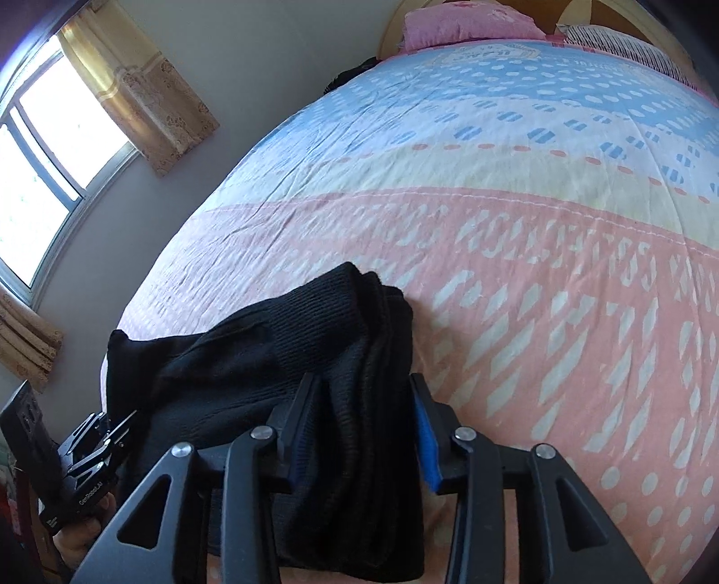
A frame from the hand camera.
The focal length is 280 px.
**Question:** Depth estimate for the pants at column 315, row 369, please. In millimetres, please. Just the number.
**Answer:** 123

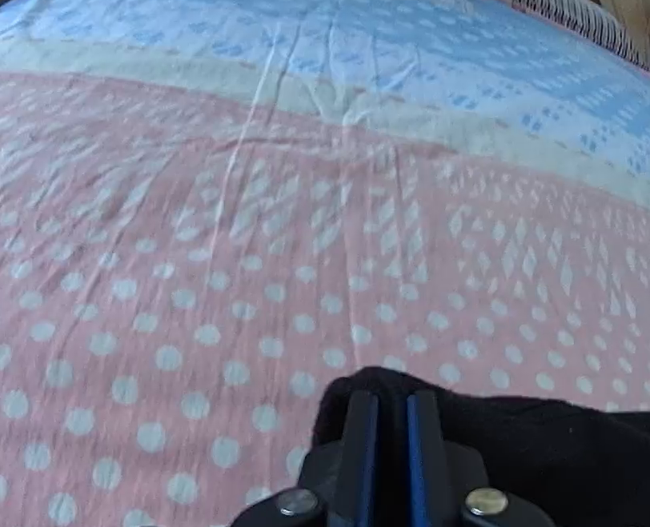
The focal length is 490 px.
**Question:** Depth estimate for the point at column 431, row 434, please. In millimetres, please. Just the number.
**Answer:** 97

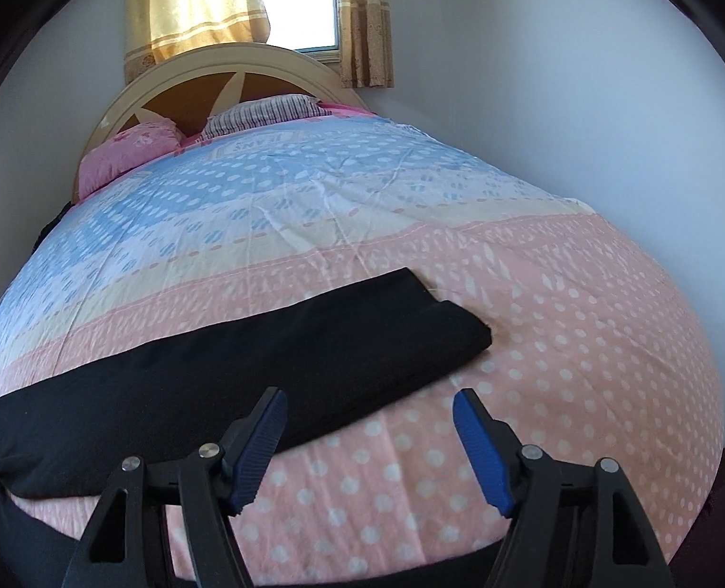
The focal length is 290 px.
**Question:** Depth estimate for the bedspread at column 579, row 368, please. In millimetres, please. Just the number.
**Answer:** 164

